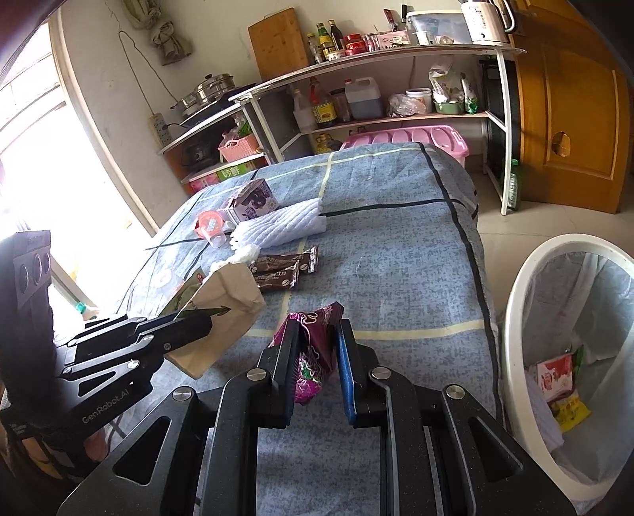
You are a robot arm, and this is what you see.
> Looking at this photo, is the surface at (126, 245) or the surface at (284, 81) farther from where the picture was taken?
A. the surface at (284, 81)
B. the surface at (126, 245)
B.
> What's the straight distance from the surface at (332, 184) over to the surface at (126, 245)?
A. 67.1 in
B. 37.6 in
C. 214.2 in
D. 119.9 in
D.
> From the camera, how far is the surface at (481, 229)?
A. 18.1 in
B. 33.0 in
B.
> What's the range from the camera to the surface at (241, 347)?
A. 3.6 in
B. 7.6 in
B.
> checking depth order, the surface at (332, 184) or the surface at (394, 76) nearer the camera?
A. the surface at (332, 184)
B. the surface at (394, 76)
A.
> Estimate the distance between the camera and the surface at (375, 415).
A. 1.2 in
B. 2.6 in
B.
